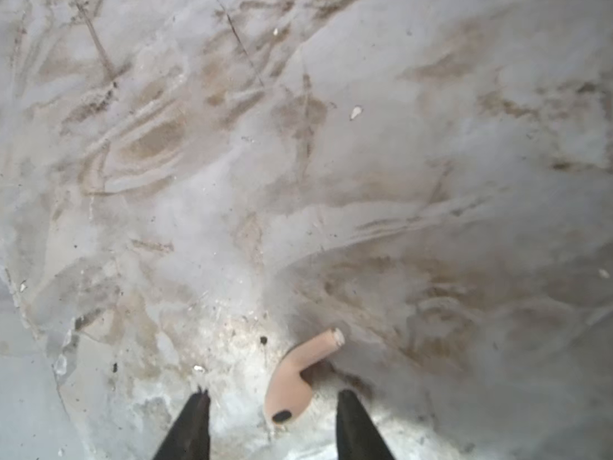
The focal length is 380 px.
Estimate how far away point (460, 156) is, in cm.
10.7
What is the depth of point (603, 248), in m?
0.097
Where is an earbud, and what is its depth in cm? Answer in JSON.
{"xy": [290, 391], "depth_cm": 12.4}
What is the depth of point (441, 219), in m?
0.109
